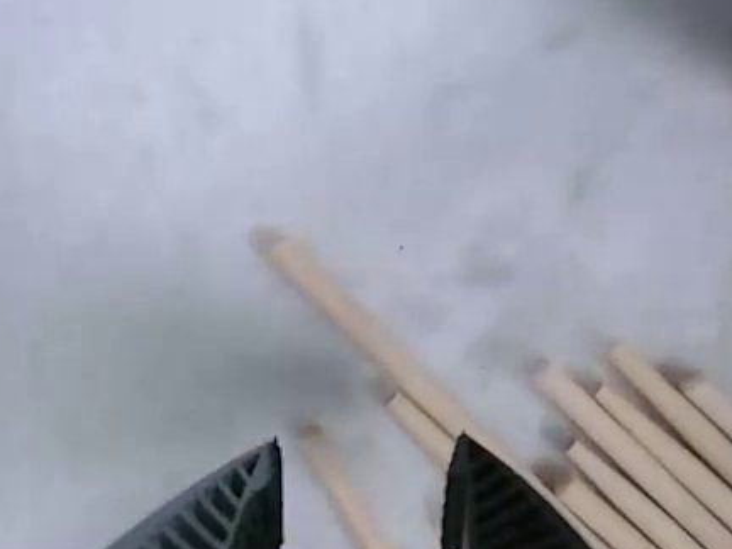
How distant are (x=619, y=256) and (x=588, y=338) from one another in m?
0.015

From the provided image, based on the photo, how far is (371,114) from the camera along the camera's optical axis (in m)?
0.135

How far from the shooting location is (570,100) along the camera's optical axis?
136 millimetres

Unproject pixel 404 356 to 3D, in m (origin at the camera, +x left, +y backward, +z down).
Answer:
(-0.007, -0.140, 0.015)

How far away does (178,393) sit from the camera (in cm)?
13.9

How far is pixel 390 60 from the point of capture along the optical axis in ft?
0.438

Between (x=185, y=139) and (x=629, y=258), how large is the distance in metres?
0.080

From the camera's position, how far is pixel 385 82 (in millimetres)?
134

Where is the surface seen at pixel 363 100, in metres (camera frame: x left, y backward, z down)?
(0.001, -0.134, -0.030)

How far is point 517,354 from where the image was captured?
14.1 centimetres

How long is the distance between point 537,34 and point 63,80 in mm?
81

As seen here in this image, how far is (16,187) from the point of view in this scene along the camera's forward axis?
5.27 inches

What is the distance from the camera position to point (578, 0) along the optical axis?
13.3cm

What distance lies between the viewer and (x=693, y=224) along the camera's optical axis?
14.0 centimetres

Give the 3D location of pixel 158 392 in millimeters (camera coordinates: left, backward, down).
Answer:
(38, -139, 22)

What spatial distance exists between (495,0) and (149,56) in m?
0.059

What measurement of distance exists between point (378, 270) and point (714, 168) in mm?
60
